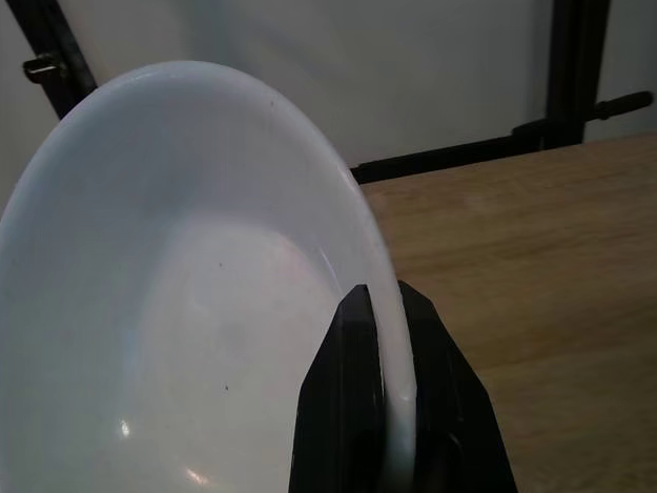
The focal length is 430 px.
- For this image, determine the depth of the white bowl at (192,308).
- 0.142 m
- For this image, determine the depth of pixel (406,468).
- 0.065 m
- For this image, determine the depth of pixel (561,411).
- 0.191 m
